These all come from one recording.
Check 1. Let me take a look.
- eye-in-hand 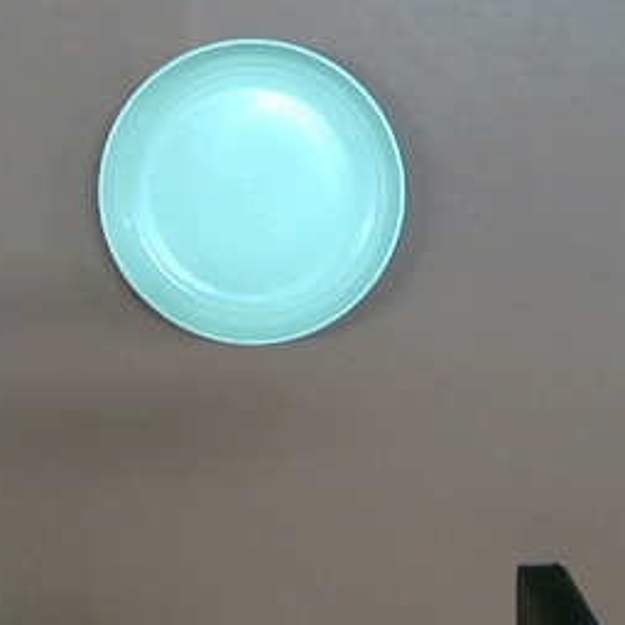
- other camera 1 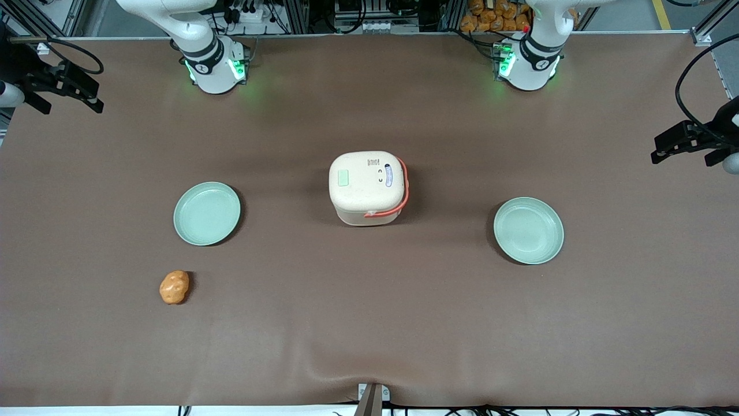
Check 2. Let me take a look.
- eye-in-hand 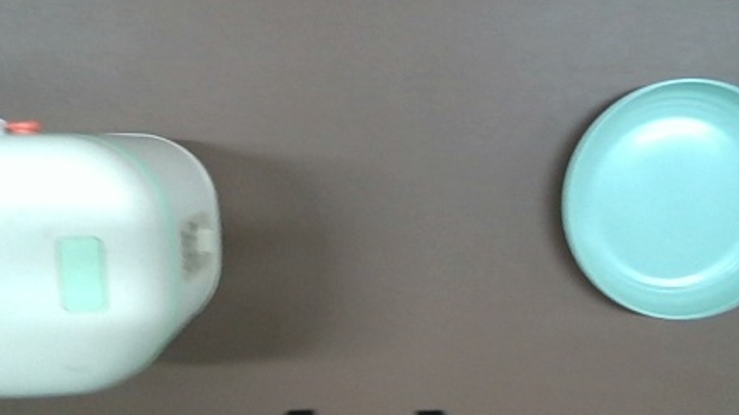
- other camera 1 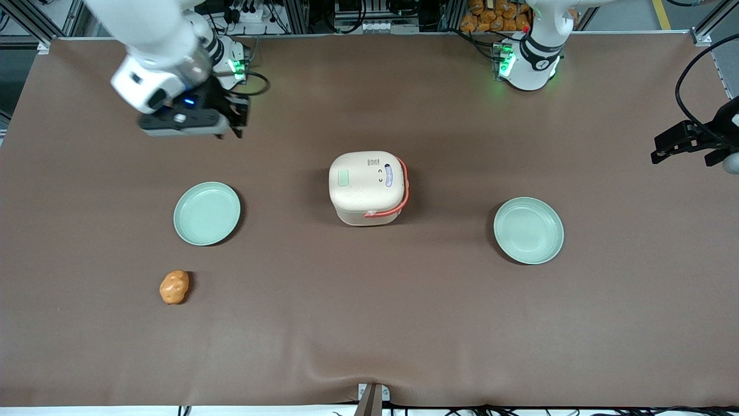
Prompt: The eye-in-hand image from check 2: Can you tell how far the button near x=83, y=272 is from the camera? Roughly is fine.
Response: Estimated at 0.38 m.

